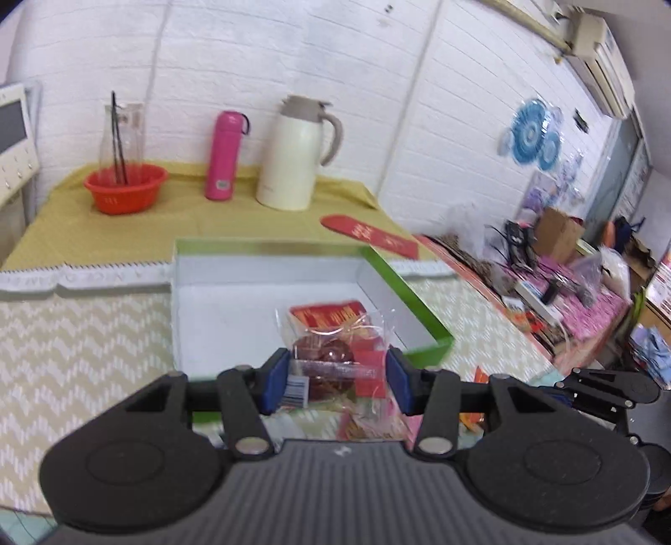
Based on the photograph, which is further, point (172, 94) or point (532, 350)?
point (172, 94)

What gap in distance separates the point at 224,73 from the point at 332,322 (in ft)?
1.939

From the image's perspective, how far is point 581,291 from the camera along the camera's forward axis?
108.0 cm

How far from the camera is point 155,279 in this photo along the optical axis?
0.365 meters

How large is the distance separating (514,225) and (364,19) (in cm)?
93.8

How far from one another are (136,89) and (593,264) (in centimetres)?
170.6

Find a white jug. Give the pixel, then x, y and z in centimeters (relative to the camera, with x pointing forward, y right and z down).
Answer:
[296, 153], at (63.0, -10.7, -26.9)

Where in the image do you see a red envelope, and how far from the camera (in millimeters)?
[371, 235], 691 millimeters

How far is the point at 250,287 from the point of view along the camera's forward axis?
16.30 inches

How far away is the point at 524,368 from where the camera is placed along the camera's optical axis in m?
0.427

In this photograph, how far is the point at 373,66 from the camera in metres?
0.679

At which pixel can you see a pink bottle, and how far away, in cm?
(224,155), 59.5 cm

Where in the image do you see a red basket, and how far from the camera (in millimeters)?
[126,187], 438 millimeters

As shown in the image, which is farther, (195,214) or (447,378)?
(195,214)

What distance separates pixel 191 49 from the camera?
47.4 cm

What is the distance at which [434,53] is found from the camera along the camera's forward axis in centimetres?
71.0

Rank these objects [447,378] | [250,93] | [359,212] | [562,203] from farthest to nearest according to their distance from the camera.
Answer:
[562,203]
[359,212]
[250,93]
[447,378]

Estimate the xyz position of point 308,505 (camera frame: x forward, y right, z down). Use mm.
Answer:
(43, -7, 39)

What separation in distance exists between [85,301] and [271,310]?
9.87 inches

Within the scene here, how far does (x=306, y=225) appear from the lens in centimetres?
65.1

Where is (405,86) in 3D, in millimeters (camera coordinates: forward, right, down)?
(753, 167, -543)

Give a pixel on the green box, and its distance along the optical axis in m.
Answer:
(404, 296), 0.402 m
